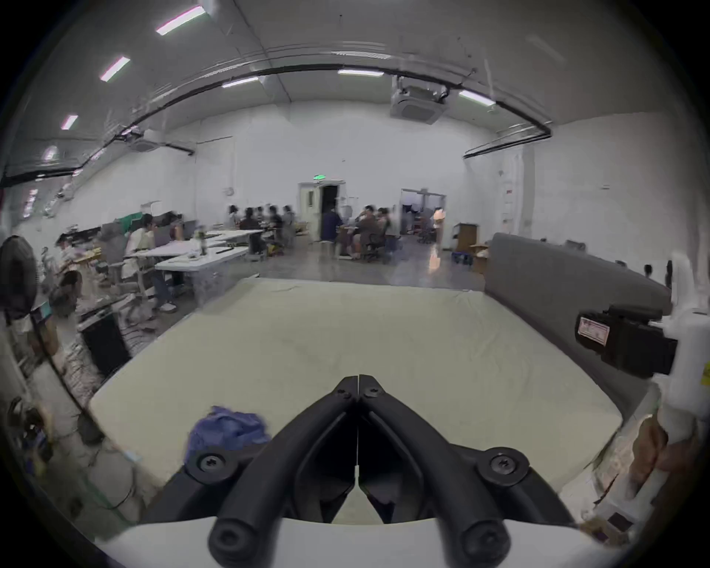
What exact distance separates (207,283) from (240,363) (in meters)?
0.918

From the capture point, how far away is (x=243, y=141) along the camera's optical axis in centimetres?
580.8

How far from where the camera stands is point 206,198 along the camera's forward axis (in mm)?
6401

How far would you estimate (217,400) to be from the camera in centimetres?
47.5

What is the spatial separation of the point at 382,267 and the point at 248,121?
23.953ft

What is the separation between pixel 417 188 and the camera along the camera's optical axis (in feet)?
21.934

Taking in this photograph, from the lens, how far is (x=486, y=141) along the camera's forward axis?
5.939m

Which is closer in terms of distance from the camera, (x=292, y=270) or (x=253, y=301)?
(x=253, y=301)

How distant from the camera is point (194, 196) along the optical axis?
20.738 feet

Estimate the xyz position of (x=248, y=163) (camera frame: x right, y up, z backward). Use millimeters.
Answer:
(-3832, 4338, -6124)

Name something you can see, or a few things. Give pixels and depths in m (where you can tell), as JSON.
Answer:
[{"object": "crumpled blue-purple shirt", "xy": [226, 427], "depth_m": 0.335}, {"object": "grey padded panel", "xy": [557, 280]}, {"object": "fan", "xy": [17, 268]}, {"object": "pale yellow-green sheet", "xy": [346, 337], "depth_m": 0.877}]

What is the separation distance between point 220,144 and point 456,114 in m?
8.787

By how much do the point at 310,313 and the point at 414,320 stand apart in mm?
538

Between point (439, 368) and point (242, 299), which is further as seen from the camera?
point (242, 299)

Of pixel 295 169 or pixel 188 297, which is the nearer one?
pixel 188 297

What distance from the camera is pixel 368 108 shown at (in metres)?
5.626

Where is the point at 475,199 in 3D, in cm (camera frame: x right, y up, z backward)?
(458.5, 324.2, -676.8)

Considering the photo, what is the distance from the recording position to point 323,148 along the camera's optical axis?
6.123m
